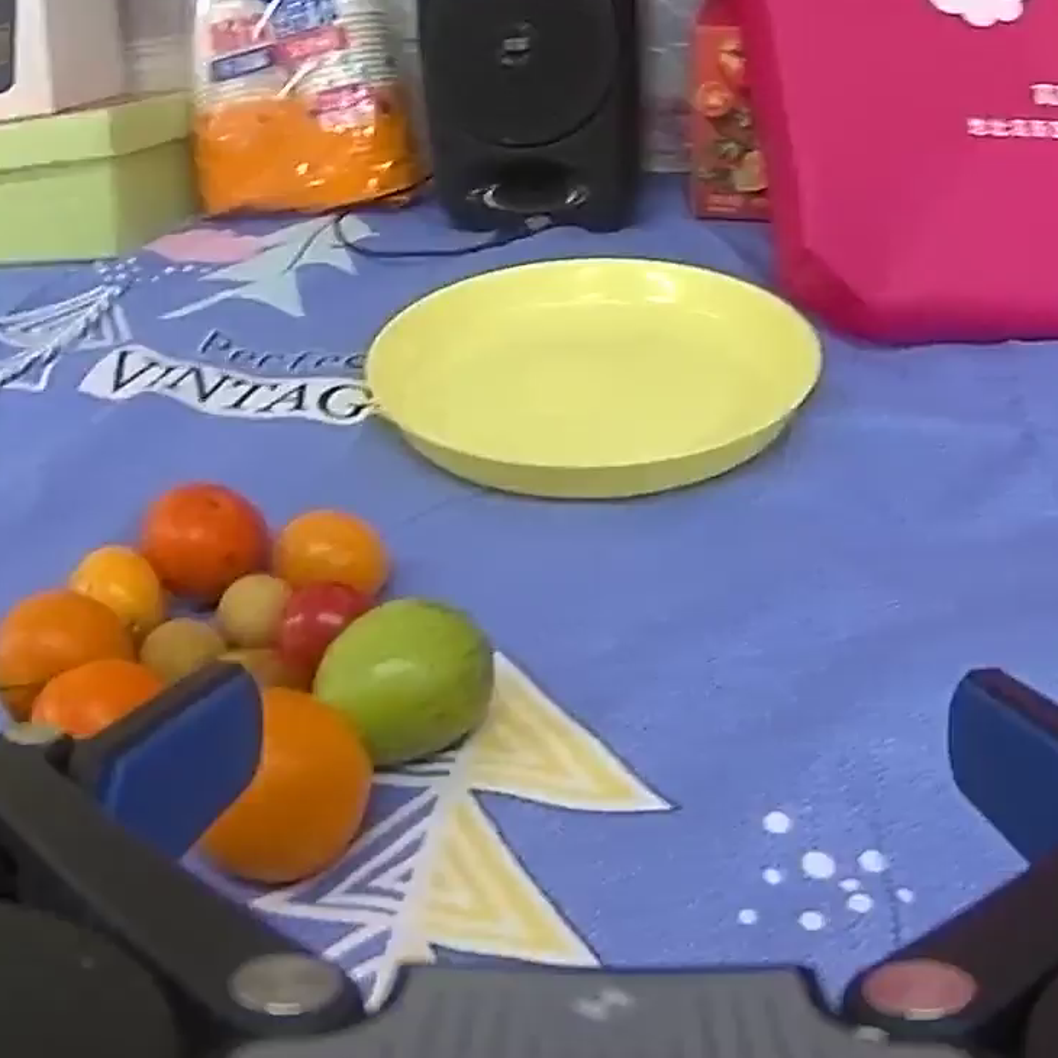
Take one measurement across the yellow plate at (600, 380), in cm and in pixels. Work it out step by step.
Actual size ≈ 18.0 cm
Edge pixels: (367, 378), (816, 378)
Size in the image = 816 − 367 = 449 px
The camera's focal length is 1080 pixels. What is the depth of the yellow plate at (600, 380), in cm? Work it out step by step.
Depth = focal length × actual size ÷ size in the image = 1080 × 18.0 ÷ 449 = 43.3 cm
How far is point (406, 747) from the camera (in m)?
0.246
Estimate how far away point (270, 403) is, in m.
0.453
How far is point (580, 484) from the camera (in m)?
0.366
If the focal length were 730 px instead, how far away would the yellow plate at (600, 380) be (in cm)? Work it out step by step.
Depth = focal length × actual size ÷ size in the image = 730 × 18.0 ÷ 449 = 29.3 cm
